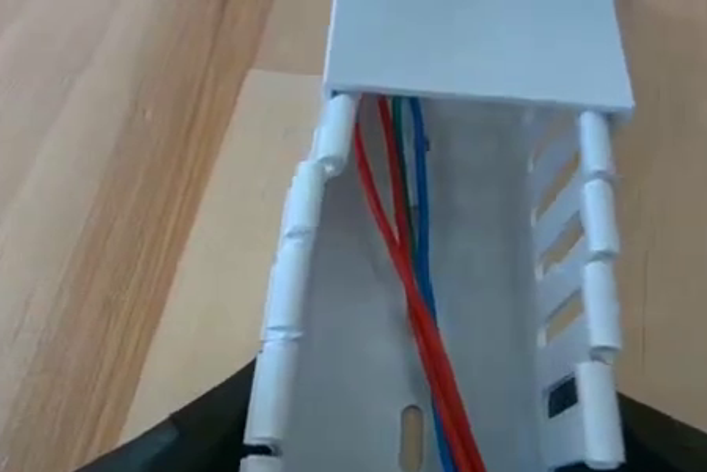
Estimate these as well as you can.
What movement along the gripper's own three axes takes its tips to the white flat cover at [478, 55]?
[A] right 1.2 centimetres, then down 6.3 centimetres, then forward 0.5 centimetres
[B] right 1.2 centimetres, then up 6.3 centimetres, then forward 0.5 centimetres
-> B
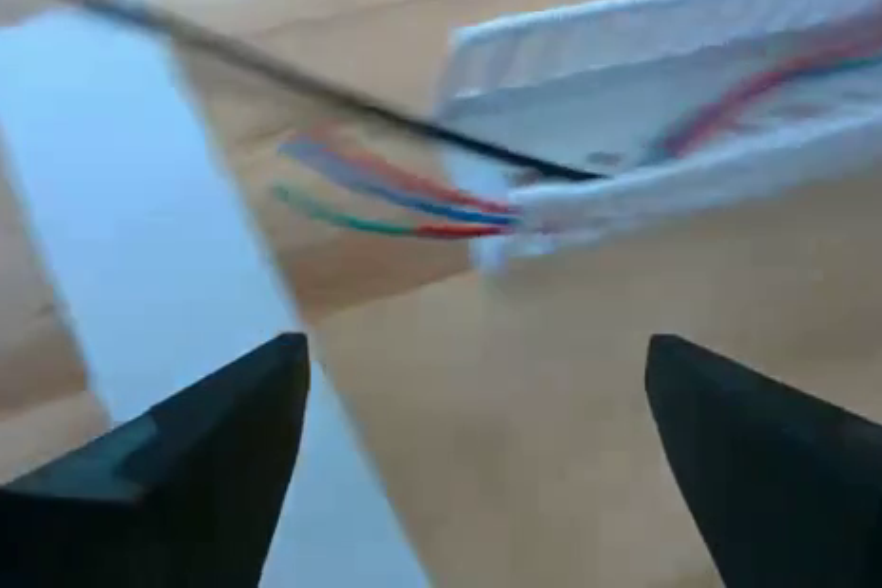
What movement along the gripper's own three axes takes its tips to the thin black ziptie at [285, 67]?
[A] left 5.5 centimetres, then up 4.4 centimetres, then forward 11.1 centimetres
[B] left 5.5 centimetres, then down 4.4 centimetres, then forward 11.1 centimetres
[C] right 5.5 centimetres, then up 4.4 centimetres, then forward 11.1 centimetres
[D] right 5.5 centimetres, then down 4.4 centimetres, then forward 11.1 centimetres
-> A
